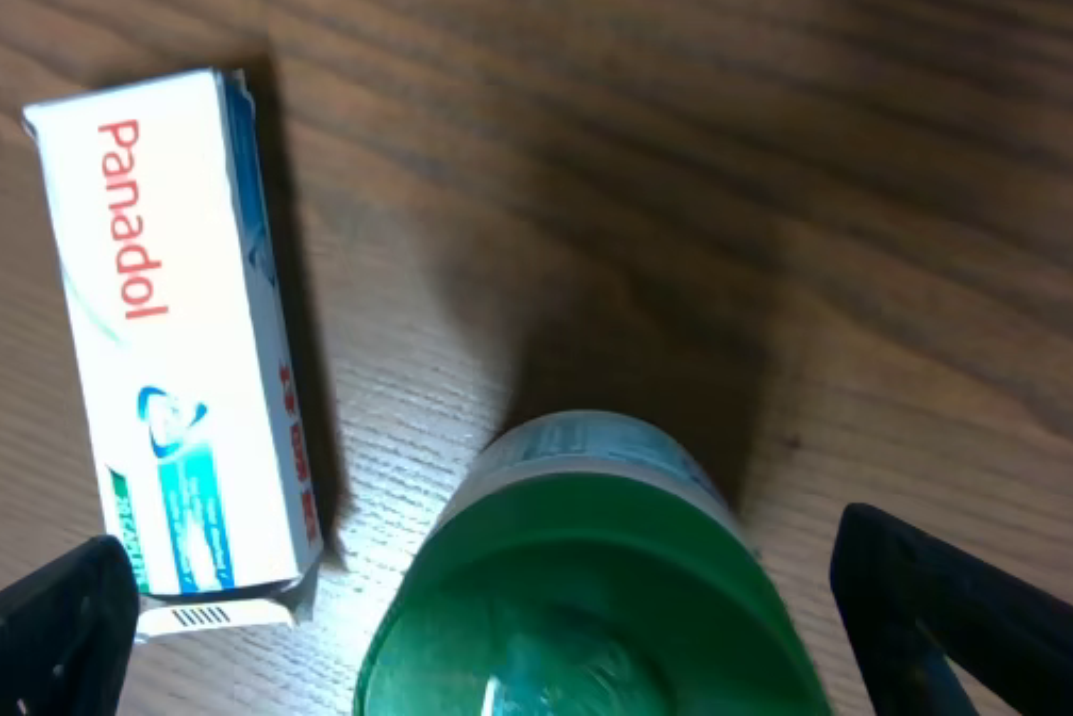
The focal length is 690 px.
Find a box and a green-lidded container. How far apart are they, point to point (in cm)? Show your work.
Box: pixel (143, 143), depth: about 15.9 cm
Green-lidded container: pixel (588, 601), depth: about 8.9 cm
Gap in the image plane: about 11.9 cm
Depth gap = 15.9 - 8.9 = 7.0 cm
Total distance = sqrt(gap in the image plane^2 + depth gap^2) = sqrt(11.9^2 + 7.0^2) = 13.8 cm
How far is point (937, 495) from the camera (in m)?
0.158
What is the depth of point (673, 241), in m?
0.164
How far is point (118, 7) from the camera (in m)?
0.183
